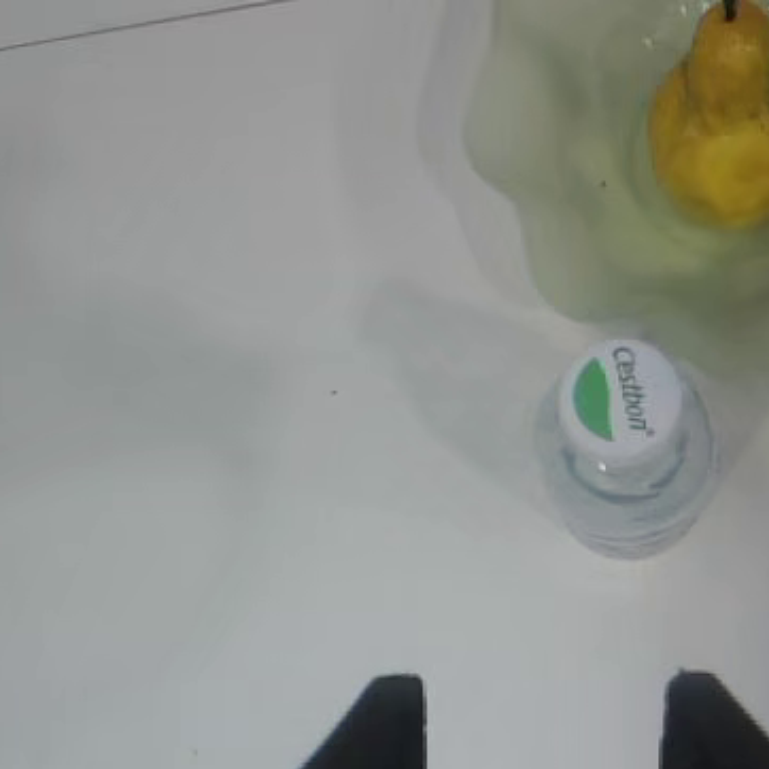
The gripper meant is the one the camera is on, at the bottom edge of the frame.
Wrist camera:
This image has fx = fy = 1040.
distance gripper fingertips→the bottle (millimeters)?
~149 mm.

